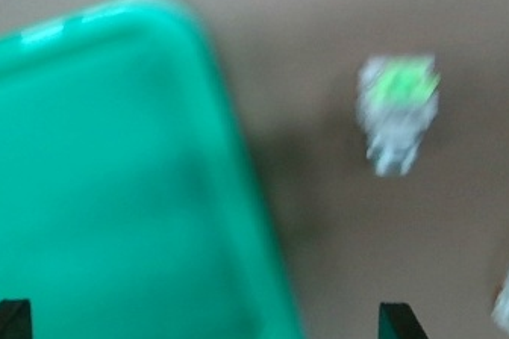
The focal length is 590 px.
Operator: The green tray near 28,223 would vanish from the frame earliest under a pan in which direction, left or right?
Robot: right
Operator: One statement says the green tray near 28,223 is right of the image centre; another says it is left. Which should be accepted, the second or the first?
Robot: the second
